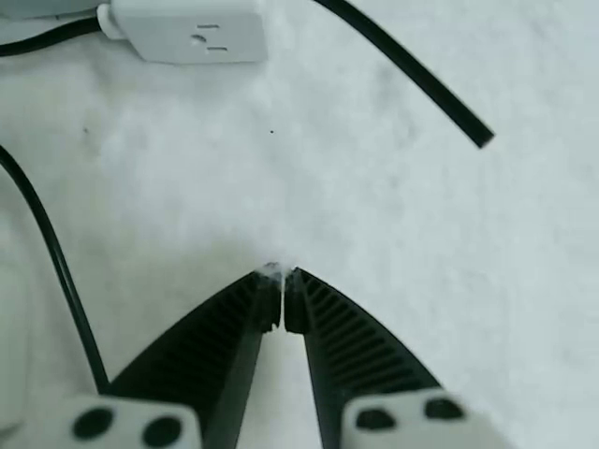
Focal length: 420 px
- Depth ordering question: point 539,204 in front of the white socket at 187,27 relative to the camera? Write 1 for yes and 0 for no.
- 0
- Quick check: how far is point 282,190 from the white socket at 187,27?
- ~5.9 centimeters.
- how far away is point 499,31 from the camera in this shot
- ~16.1 centimeters.
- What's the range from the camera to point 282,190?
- ~14.7 centimeters.
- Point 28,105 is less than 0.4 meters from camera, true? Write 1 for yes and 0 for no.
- 1
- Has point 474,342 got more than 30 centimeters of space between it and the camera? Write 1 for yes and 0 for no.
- 0
